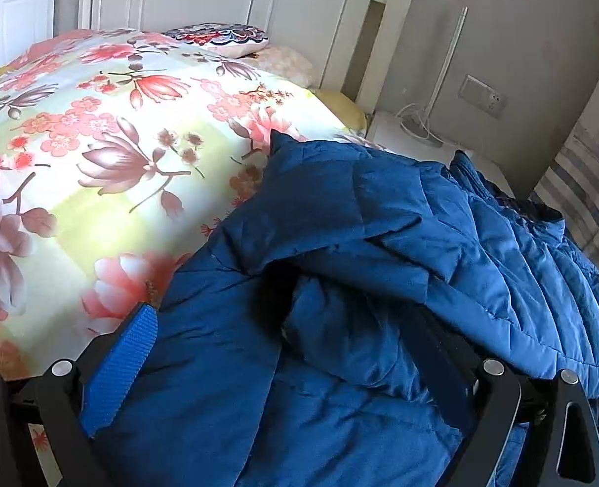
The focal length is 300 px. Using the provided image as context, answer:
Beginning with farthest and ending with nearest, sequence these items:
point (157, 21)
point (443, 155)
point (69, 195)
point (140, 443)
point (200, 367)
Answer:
point (157, 21) > point (443, 155) > point (69, 195) > point (200, 367) > point (140, 443)

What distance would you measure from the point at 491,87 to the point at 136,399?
1130mm

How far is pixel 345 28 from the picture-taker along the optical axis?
0.790 metres

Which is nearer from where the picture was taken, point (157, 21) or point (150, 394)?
point (150, 394)

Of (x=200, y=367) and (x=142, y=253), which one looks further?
(x=142, y=253)

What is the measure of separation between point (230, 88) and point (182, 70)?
0.181 feet

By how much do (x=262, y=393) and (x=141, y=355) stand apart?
0.162ft

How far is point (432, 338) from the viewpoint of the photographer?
0.087m

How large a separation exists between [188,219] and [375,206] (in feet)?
0.411

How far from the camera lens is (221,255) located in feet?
0.475

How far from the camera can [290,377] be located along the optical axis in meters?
0.121

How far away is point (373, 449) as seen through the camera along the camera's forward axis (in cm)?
10.2

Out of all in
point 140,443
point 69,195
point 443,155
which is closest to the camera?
point 140,443

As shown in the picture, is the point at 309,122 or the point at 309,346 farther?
the point at 309,122

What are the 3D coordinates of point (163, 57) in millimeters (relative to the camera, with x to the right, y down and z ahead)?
(-148, -205, 269)

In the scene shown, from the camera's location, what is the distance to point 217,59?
312mm

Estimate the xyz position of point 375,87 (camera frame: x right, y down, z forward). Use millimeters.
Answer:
(255, -501, 885)

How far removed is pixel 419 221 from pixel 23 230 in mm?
195

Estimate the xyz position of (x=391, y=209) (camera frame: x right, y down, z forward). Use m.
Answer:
(0.038, -0.013, 0.121)

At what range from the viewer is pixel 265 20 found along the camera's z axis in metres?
0.838

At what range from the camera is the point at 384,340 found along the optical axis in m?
0.116

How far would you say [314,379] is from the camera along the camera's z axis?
0.121 metres

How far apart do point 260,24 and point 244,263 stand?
1038 mm
